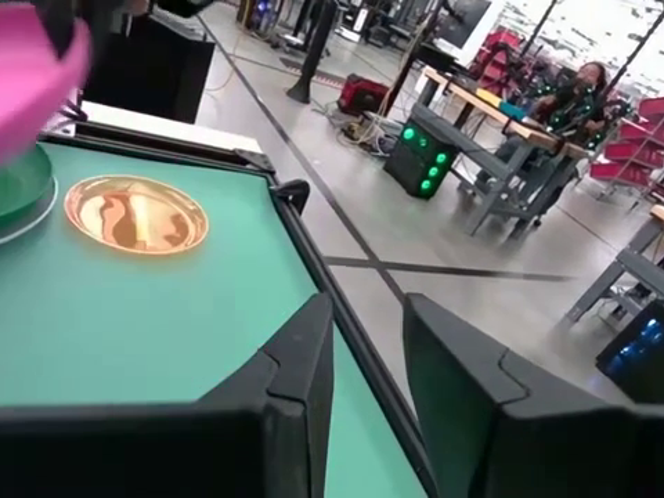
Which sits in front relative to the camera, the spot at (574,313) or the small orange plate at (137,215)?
the small orange plate at (137,215)
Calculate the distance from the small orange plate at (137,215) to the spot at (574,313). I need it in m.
3.20 m
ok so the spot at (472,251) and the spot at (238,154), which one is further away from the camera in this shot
the spot at (472,251)
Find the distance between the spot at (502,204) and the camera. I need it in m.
3.79 m
